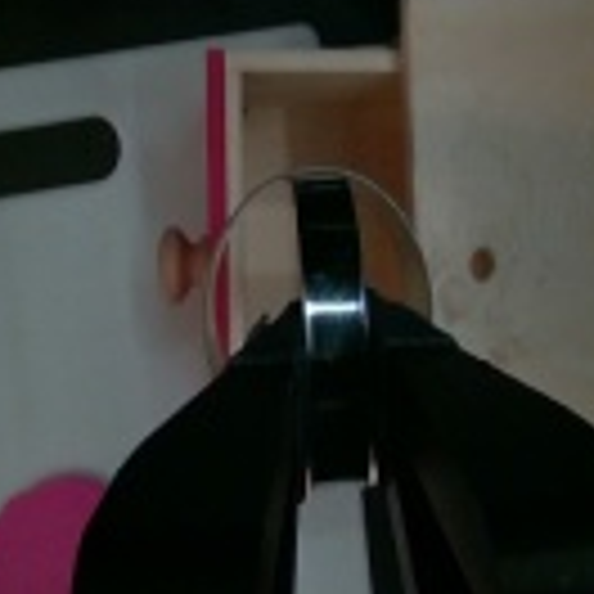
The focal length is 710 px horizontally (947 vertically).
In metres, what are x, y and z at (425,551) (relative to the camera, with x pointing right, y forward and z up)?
(0.020, 0.112, -0.030)

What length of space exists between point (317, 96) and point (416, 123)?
0.06 metres

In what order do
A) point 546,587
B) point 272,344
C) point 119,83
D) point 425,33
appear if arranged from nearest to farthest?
point 546,587 → point 272,344 → point 425,33 → point 119,83

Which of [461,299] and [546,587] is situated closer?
[546,587]

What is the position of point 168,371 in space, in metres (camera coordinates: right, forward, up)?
(-0.060, 0.330, -0.026)

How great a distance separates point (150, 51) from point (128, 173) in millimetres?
43

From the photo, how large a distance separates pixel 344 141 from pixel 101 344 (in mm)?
132

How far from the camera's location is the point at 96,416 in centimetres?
32.7

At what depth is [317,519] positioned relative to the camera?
1.122ft

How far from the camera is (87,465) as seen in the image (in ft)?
1.07

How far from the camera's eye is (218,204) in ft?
0.80

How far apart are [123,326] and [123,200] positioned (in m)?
0.04

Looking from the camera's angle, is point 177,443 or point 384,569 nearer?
point 177,443

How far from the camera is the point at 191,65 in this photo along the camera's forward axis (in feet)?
1.07

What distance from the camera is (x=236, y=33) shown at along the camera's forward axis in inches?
12.96

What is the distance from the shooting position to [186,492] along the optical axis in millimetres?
81

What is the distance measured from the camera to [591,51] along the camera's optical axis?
0.24 meters

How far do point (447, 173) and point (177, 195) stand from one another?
141 millimetres

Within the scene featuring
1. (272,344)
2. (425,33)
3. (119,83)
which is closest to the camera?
(272,344)

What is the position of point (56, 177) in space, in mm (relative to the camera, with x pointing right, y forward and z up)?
(-110, 319, 41)

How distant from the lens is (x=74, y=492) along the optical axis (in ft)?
1.07
